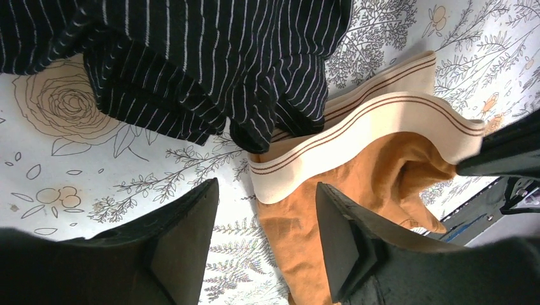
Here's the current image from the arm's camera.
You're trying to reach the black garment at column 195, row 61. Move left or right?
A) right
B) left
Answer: B)
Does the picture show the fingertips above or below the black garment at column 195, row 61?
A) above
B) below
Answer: B)
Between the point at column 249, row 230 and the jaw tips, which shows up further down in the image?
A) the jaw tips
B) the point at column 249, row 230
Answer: B)
